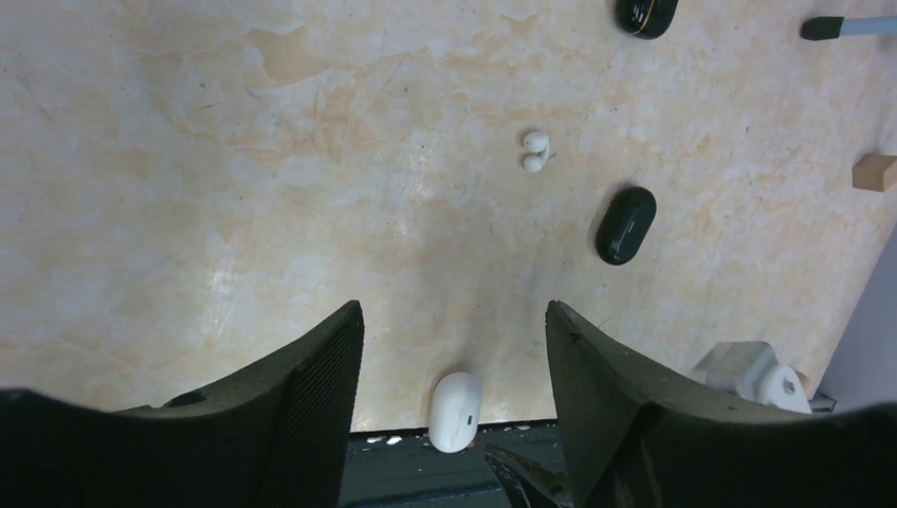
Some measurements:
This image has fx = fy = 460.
**What distance lies between the black oval case @ column 630, row 214 and the tips of the gripper?**
25.9 centimetres

**Please report the distance between the lens and the tiny white plastic earbud @ column 533, row 161.**
32.4 centimetres

**Where does the tiny white plastic earbud @ column 533, row 161 sit, left or right, with respect to the gripper?**
Right

